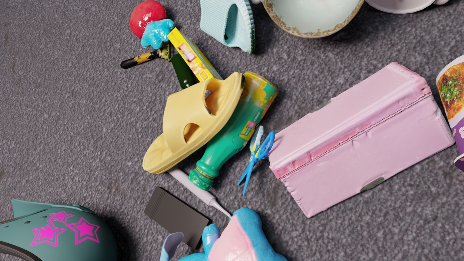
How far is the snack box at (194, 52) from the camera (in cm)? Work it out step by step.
Edges: (172, 29), (211, 78)
Physical size parallel to the image plane ≈ 11.8 cm
Size in the image = √((211 - 172)² + (78 - 29)²) = 63 px
Focal length ≈ 330 px
Distance = focal length × physical size / size in the image = 330 × 11.8 / 63 = 61.8 cm
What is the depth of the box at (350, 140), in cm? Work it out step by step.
Edges: (276, 178), (432, 94)
Physical size parallel to the image plane ≈ 26.3 cm
Size in the image = √((432 - 276)² + (178 - 94)²) = 177 px
Distance = focal length × physical size / size in the image = 330 × 26.3 / 177 = 49.0 cm
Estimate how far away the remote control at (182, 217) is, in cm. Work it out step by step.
Edges: (149, 199), (201, 234)
Physical size parallel to the image plane ≈ 11.4 cm
Size in the image = √((201 - 149)² + (234 - 199)²) = 63 px
Distance = focal length × physical size / size in the image = 330 × 11.4 / 63 = 59.7 cm
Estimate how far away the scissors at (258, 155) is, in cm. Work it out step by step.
Edges: (271, 131), (243, 196)
Physical size parallel to the image plane ≈ 11.4 cm
Size in the image = √((271 - 243)² + (196 - 131)²) = 71 px
Distance = focal length × physical size / size in the image = 330 × 11.4 / 71 = 53.0 cm
